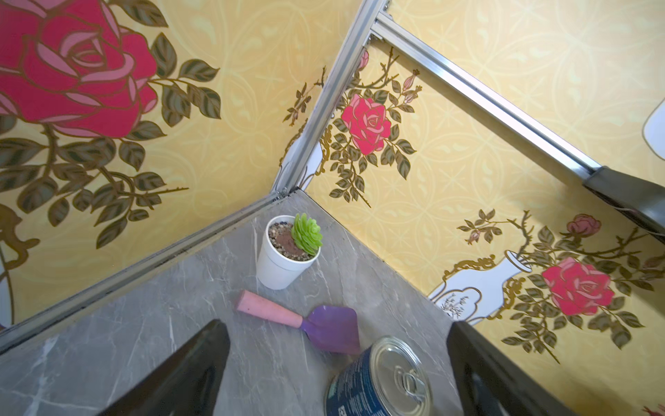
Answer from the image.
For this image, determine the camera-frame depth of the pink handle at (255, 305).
32 cm
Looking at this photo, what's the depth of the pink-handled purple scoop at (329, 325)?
38 cm
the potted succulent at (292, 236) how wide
9 cm
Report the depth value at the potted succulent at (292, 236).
35 cm
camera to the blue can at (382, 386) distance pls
25 cm
